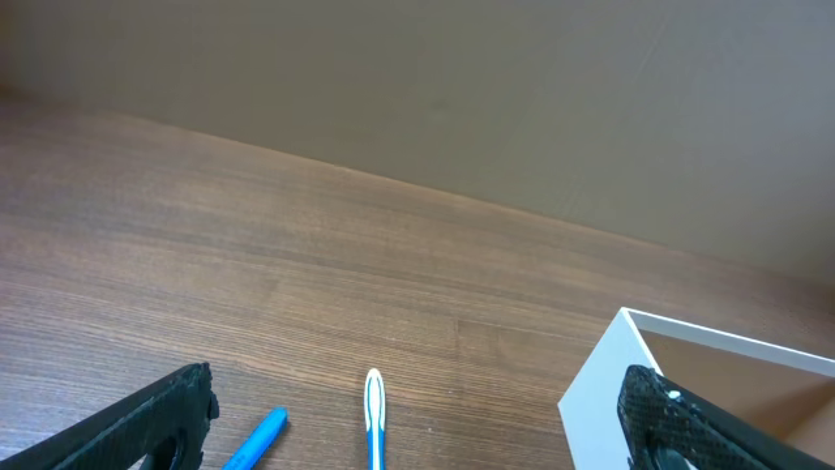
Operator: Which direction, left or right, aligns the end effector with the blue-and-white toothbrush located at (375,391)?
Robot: Left
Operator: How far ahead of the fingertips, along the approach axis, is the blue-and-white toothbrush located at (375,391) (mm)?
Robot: 142 millimeters
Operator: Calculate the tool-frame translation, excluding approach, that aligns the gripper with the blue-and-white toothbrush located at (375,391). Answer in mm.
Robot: 29 millimeters left, 150 millimeters down
